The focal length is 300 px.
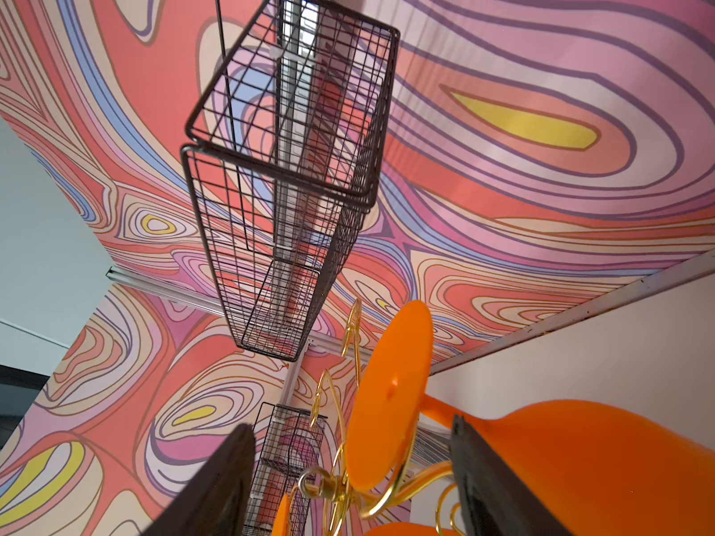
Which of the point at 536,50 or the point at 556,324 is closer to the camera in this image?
the point at 536,50

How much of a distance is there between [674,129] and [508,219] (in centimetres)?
15.2

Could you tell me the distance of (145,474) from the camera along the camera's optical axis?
67.8 centimetres

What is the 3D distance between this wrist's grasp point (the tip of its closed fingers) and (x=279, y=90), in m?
0.261

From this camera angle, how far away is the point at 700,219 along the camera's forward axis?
31.7cm

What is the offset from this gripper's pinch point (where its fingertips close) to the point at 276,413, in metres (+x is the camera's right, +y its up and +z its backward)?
(-0.209, -0.306, -0.683)

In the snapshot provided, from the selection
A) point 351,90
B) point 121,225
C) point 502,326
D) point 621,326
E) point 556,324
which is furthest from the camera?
point 121,225

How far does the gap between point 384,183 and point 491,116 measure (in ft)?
0.456

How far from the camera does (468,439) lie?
8.2 cm

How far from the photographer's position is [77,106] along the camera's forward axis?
40.7 cm

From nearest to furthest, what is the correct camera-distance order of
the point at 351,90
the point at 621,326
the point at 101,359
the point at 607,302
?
the point at 351,90 → the point at 621,326 → the point at 607,302 → the point at 101,359

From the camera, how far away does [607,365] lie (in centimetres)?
38.9

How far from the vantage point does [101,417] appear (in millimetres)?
701

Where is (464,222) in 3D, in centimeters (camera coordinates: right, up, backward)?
(14.1, 5.7, -40.5)

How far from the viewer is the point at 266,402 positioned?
0.806m

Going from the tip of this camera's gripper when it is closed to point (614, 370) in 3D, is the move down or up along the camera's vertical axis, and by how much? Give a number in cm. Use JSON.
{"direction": "down", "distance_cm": 6.7}

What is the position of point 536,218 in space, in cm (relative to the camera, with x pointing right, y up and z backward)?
(21.5, 5.5, -36.9)

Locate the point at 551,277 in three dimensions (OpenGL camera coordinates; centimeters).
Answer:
(28.1, -1.3, -44.8)

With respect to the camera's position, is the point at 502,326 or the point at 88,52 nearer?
the point at 88,52

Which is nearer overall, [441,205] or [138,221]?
[441,205]

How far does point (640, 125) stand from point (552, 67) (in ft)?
0.308

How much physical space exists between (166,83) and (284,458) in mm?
760

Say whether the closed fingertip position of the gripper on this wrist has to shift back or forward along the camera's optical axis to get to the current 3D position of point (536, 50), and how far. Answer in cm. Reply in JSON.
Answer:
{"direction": "forward", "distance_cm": 14.4}

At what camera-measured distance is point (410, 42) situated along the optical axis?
0.254 metres

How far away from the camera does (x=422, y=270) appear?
0.522 m

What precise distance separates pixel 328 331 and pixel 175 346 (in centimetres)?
42.1

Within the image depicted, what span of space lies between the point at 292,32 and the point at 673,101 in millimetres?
299
